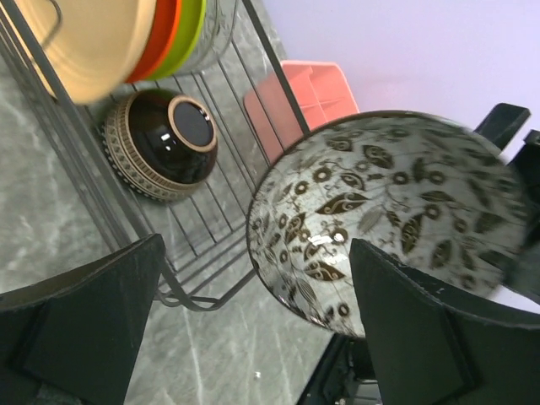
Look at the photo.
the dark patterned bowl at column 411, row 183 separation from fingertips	0.09 m
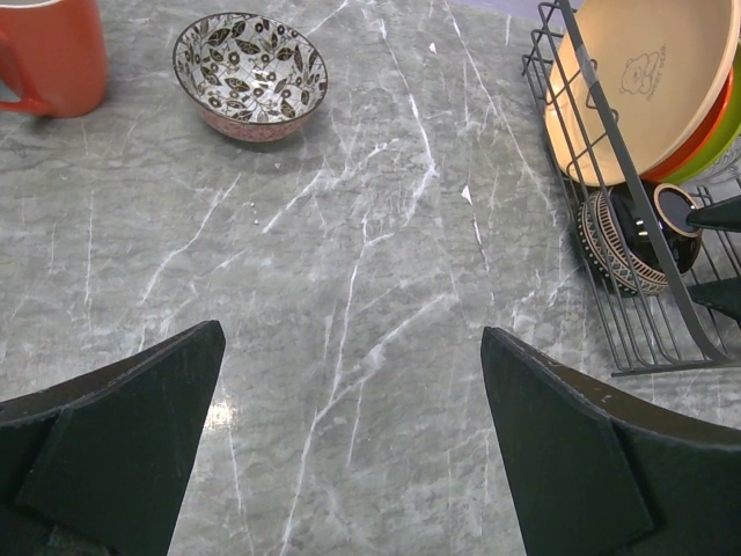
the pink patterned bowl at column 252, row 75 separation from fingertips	0.33 m
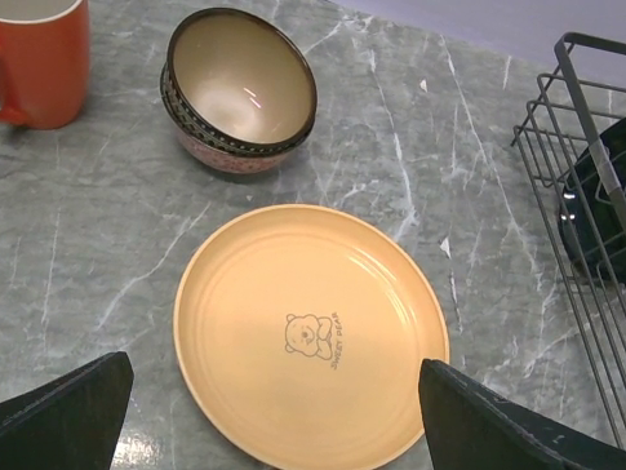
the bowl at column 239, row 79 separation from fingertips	0.32 m
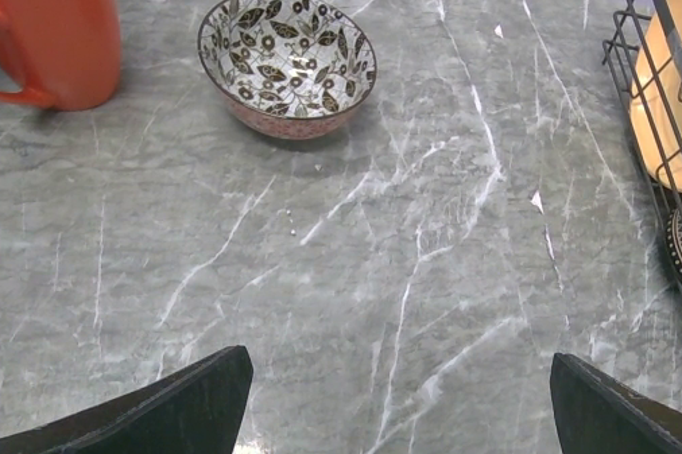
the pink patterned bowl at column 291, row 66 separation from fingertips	0.33 m
